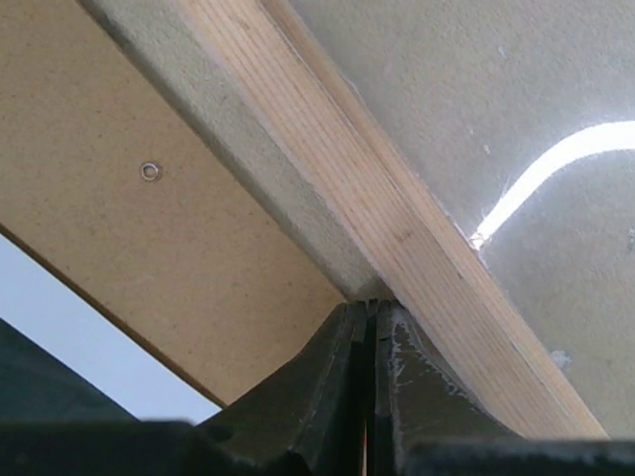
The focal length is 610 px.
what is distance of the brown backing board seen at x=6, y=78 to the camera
0.143 meters
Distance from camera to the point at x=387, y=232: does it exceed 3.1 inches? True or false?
True
